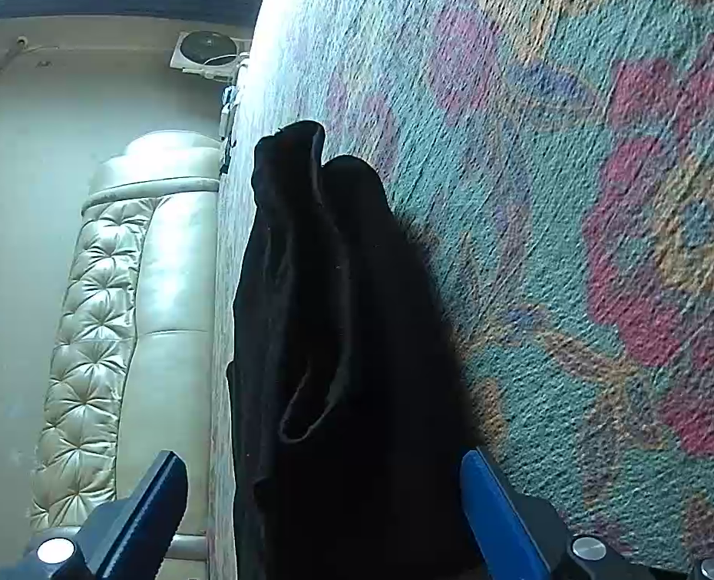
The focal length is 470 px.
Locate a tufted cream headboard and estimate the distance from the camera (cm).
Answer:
[125, 344], 136.3 cm

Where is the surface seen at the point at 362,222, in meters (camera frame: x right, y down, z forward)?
(0.003, -0.028, 0.194)

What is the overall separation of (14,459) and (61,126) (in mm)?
1801

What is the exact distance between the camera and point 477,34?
0.152 meters

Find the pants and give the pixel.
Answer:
[346, 374]

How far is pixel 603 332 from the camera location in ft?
0.316

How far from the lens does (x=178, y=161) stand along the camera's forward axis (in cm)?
176.7

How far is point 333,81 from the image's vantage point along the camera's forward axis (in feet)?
1.148

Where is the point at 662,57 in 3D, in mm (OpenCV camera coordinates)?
(66, -52, 78)

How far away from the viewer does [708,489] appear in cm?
6.3

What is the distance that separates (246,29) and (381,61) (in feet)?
9.617

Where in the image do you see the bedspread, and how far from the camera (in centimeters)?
[669,221], 8.0 centimeters

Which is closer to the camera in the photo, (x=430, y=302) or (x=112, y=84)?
(x=430, y=302)

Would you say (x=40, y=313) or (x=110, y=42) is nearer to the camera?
(x=40, y=313)

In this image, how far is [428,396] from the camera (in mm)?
152

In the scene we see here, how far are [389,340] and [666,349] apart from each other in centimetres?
9.9

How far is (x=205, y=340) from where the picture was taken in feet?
4.519

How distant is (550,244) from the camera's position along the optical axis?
11.7 cm

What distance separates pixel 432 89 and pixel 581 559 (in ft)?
0.587

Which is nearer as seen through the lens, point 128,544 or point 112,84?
point 128,544
